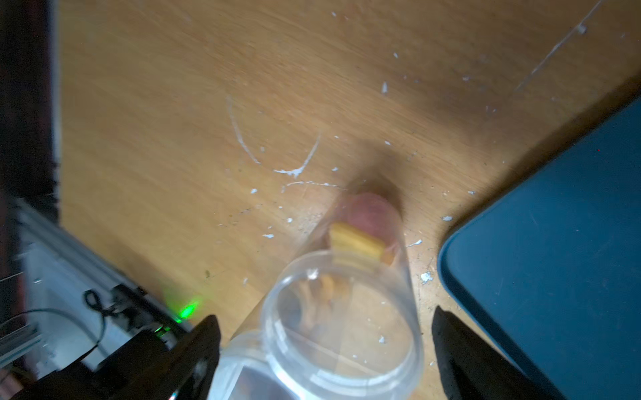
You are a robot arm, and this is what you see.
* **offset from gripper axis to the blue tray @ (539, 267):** 157 millimetres right and 28 millimetres down
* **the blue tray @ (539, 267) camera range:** 165 millimetres
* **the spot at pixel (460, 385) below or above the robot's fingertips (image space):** below
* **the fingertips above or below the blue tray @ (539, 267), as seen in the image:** below
